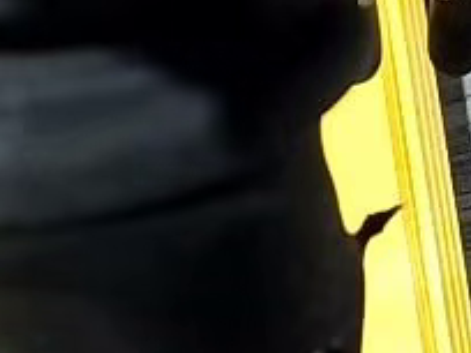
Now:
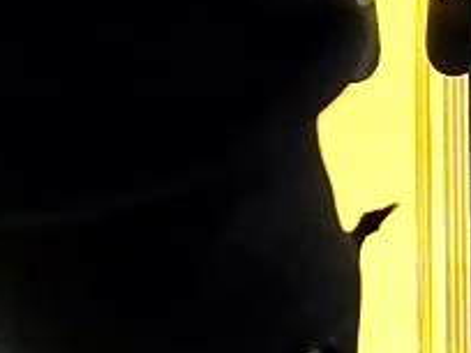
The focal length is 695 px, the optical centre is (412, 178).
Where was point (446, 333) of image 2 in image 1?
out of view
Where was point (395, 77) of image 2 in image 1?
[367, 111]
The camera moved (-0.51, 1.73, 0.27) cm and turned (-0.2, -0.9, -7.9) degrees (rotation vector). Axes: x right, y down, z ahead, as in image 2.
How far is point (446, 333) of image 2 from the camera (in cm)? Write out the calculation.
In image 1: out of view, so can't triangulate
Depth ≈ 42.0 cm
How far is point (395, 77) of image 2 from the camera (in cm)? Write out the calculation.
In image 1: (367, 111)
Lens distortion: small
Corrected for the turn = (367, 111) rotated by (0.2, 0.9, 7.9) degrees = (388, 104)
Disparity in y = 104 - 77 = 27 px
Pixels from centre = 104 - 178 = -74 px
Depth = (focal length × move down - pixels from centre × move ahead) / disparity = (695 × 1.73 - (-74) × 0.27) / 27 = (1202.35 - (-19.98)) / 27 = 1222.33 / 27 = 45.3 cm
